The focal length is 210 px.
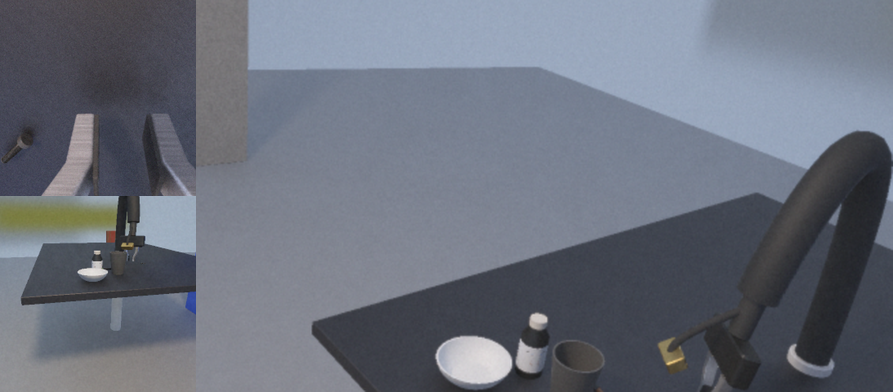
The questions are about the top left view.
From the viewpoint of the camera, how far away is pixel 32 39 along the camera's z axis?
0.11 m

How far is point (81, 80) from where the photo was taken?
0.12 metres

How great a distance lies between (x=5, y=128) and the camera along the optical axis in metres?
0.14

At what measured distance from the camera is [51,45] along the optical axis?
107mm

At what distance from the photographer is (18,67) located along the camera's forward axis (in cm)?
11.5

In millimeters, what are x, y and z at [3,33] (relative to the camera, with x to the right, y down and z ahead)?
(-47, -32, 105)

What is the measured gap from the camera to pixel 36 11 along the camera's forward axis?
3.87 inches

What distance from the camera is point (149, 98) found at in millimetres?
120

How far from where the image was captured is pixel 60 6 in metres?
0.10

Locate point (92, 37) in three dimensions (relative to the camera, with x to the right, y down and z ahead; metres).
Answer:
(-0.003, -0.030, 0.103)

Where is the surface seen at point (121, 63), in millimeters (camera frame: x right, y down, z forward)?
(12, -18, 110)

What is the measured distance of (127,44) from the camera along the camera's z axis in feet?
0.34
